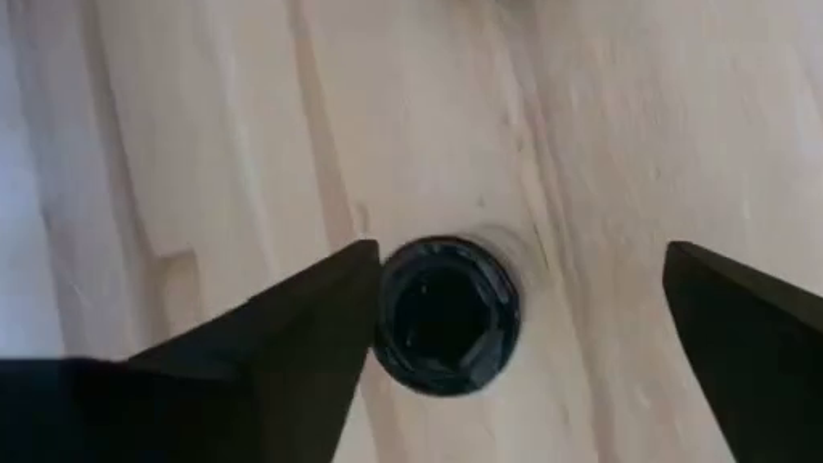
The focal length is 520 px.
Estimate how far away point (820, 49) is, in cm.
23.5
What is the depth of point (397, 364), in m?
0.145
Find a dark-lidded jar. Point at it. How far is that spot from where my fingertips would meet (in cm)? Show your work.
Where the fingertips would meet: at (522, 269), depth ≈ 11.0 cm
Dark-lidded jar: at (444, 317), depth ≈ 14.4 cm
Forward = object depth − fingertip depth = 14.4 − 11.0 = 3.4 cm
Right of the fingertips ≈ -1.8 cm
Down from the fingertips ≈ 1.9 cm
Straight-line distance = √(forward² + right² + down²) = √(3.4² + (-1.8)² + 1.9²) = 4.3 cm
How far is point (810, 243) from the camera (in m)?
0.230
